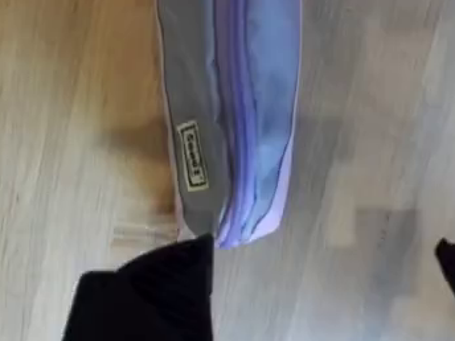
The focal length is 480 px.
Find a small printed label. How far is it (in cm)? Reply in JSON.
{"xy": [188, 130], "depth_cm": 26.4}
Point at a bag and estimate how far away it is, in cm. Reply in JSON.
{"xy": [229, 25], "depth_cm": 23.8}
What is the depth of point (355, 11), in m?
0.324
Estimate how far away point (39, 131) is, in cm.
34.2
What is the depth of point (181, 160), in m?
0.279
